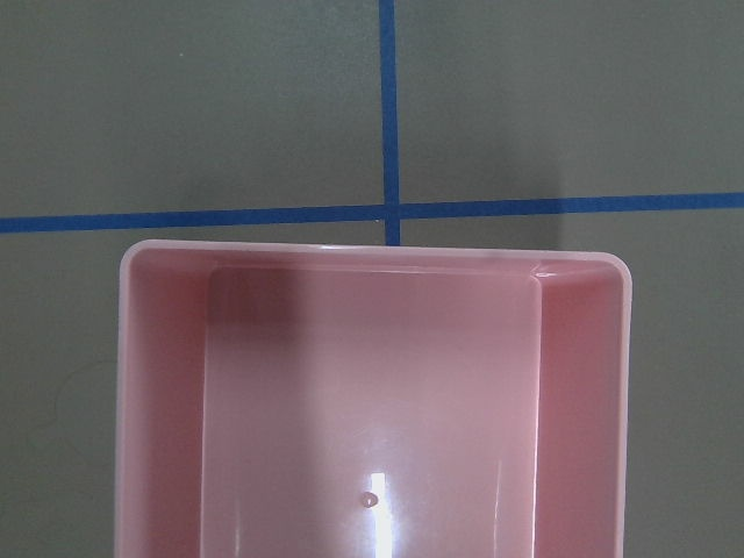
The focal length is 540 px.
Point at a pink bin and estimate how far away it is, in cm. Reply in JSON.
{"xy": [329, 401], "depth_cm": 35.4}
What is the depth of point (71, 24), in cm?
35.5
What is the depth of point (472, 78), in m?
0.353
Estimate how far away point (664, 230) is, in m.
0.354
